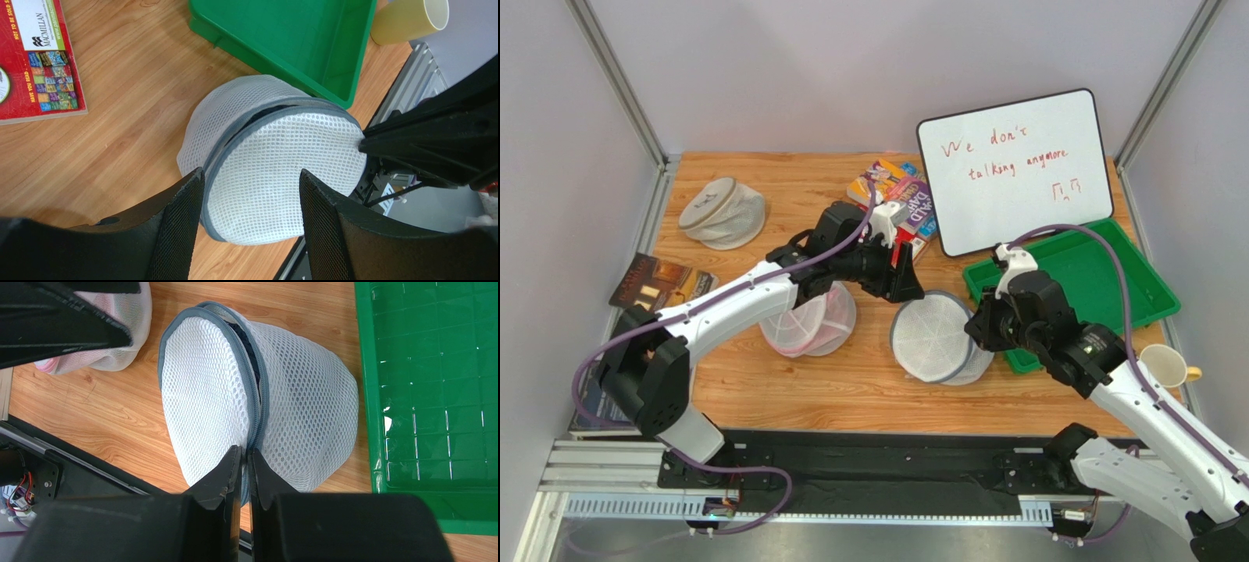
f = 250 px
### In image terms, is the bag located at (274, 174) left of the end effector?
no

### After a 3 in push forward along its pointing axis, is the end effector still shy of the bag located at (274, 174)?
no

